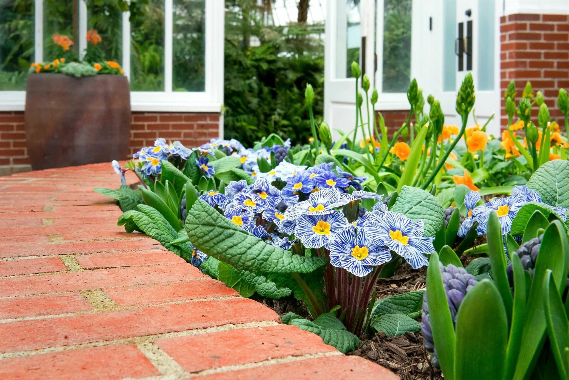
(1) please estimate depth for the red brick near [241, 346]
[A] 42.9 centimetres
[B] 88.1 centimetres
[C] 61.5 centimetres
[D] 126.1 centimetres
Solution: B
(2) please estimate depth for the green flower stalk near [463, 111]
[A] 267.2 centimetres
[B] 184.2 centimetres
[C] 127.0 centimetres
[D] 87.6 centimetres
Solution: C
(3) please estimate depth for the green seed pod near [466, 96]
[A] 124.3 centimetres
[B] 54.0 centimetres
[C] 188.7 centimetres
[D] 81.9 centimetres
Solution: A
